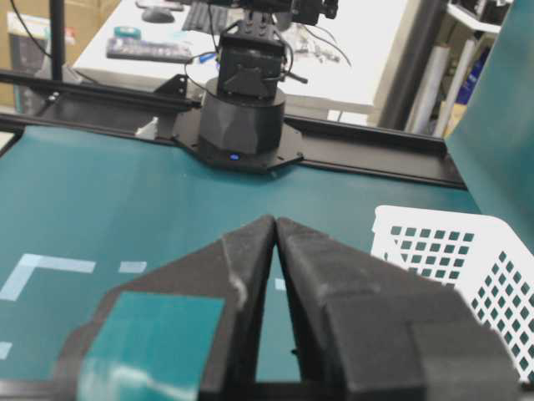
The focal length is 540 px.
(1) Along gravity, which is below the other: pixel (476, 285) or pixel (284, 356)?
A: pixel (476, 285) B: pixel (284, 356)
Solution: B: pixel (284, 356)
